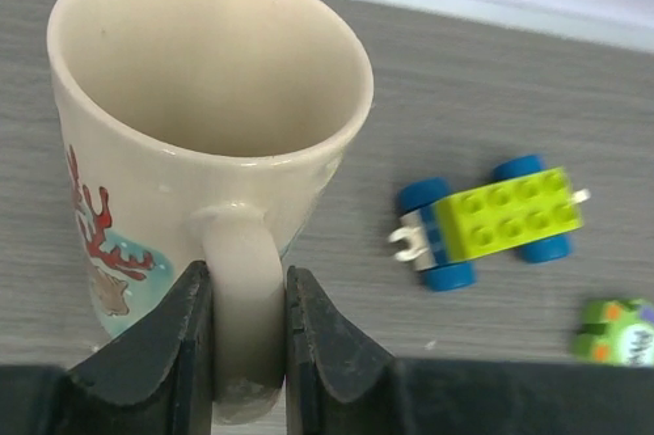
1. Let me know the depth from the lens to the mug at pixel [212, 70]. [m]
0.193 m
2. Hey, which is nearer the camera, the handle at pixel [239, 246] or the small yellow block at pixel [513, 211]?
The handle
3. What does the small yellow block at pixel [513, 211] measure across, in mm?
31 mm
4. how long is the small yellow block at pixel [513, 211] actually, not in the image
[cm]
6.7 cm
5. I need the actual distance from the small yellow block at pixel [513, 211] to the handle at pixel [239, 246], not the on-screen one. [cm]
19.0 cm
